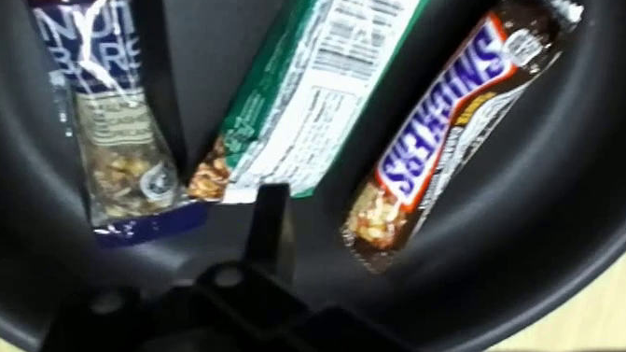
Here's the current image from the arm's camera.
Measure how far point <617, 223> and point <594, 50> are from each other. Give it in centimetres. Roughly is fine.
7 centimetres
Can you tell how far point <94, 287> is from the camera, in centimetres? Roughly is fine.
29 centimetres
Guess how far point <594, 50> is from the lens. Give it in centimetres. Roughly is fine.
27 centimetres
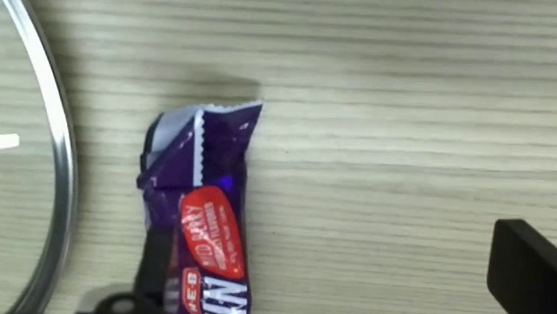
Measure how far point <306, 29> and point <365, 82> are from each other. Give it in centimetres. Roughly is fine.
3 centimetres
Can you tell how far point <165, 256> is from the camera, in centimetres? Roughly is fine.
14 centimetres
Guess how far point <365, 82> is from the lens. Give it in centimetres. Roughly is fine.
22 centimetres
